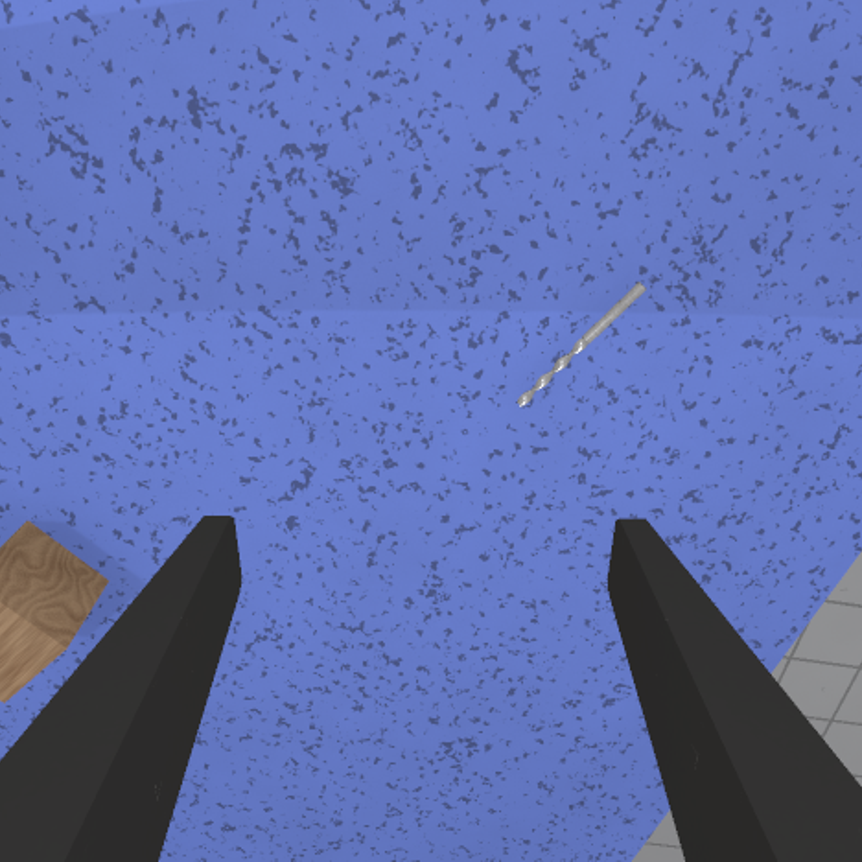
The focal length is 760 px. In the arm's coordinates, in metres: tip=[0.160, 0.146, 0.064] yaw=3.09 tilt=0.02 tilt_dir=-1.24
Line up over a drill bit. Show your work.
Drill bit: pixel (586, 339)
Where the gripper would land: (430, 291)
Offset right in the image ≈ 0.053 m
Offset up in the image ≈ -0.015 m
Image right, in the arm's axes = (cos(yaw), sin(yaw)) = (cos(3.09), sin(3.09)) = (-0.999, 0.052)
Image up, in the arm's axes = (-sin(yaw), cos(yaw)) = (-0.052, -0.999)
Move = offset right * image right + offset up * image up = 0.053 * (-0.999, 0.052) + (-0.015) * (-0.052, -0.999) = (-0.052, 0.018) m
Target = tip + move = (0.160, 0.146) + (-0.052, 0.018) = (0.108, 0.164) m
Distance to move = sqrt((-0.052)^2 + 0.018^2) = 0.055 m
Lined up already (within 0.02 m)? 0.055 >= 0.02, so no
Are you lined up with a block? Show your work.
Block: pixel (13, 614)
Where the gripper would land: (430, 291)
Offset right in the image ≈ -0.144 m
Offset up in the image ≈ -0.106 m
Image right, in the arm's axes = (cos(yaw), sin(yaw)) = (cos(3.09), sin(3.09)) = (-0.999, 0.052)
Image up, in the arm's axes = (-sin(yaw), cos(yaw)) = (-0.052, -0.999)
Move = offset right * image right + offset up * image up = -0.144 * (-0.999, 0.052) + (-0.106) * (-0.052, -0.999) = (0.149, 0.098) m
Target = tip + move = (0.160, 0.146) + (0.149, 0.098) = (0.309, 0.244) m
Distance to move = sqrt(0.149^2 + 0.098^2) = 0.178 m
Lined up (within 0.02 m)? 0.178 >= 0.02, so no
